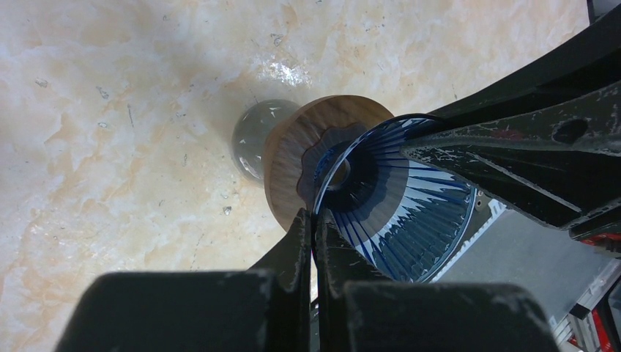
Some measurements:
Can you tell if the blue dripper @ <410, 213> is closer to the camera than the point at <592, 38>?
no

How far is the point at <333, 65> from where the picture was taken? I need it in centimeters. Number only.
32.9

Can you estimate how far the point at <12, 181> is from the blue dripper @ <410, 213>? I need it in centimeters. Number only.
29.5

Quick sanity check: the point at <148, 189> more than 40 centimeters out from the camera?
no

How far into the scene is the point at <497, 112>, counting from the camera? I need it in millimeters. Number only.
125

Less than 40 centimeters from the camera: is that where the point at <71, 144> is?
yes

